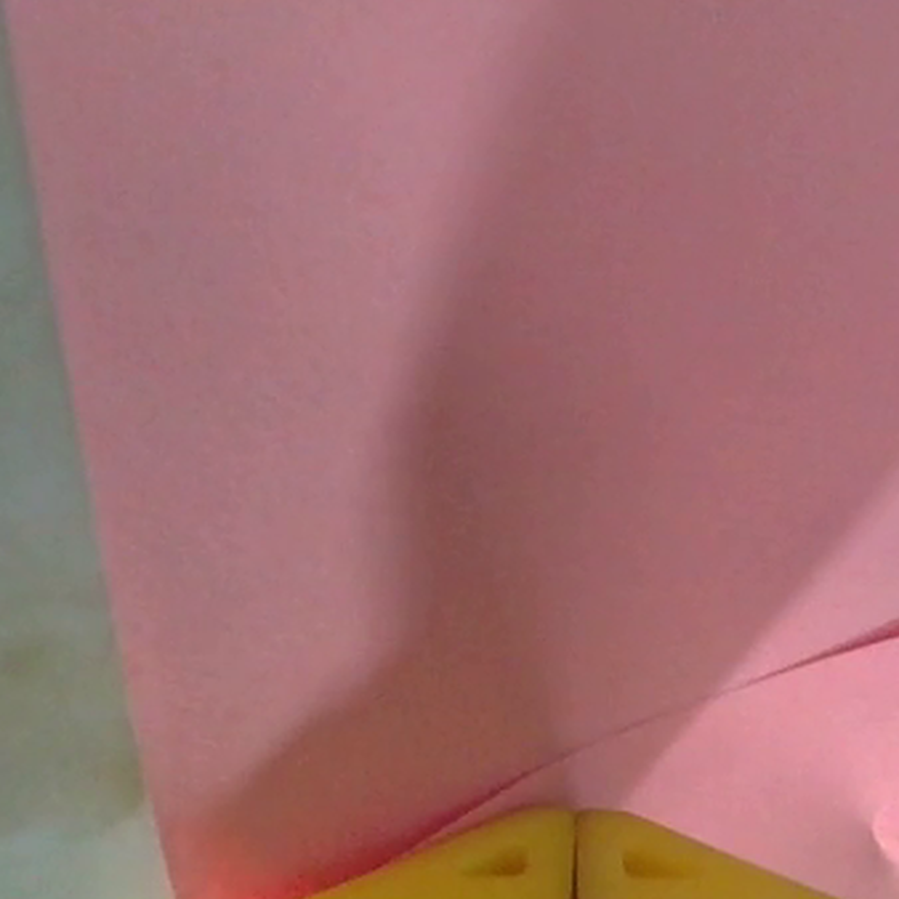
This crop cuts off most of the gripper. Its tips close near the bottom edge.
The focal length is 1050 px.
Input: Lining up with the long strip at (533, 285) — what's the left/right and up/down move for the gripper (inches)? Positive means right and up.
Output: (-0.1, 2.0)
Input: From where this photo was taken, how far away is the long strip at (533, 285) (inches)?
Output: 3.0
